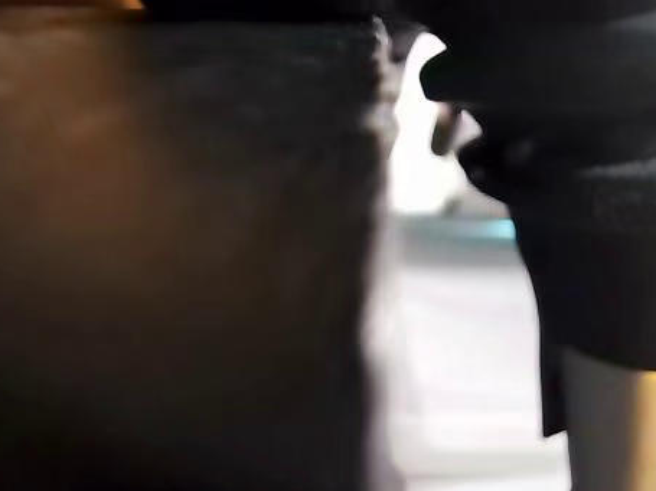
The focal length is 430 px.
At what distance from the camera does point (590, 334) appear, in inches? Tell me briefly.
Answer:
Looking through the camera, point (590, 334) is about 2.5 inches away.
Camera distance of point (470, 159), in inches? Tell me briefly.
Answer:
Along the camera's viewing axis, point (470, 159) is 2.6 inches out.
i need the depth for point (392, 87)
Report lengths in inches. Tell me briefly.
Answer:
The z-distance from the camera to point (392, 87) is 3.9 inches.
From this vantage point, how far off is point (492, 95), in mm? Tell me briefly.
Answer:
Point (492, 95) sits 62 millimeters from the camera.
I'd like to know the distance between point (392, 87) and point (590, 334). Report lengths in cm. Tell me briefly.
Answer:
The distance separating point (392, 87) and point (590, 334) is roughly 6.6 centimeters.
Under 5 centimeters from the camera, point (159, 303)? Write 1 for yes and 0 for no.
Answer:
0
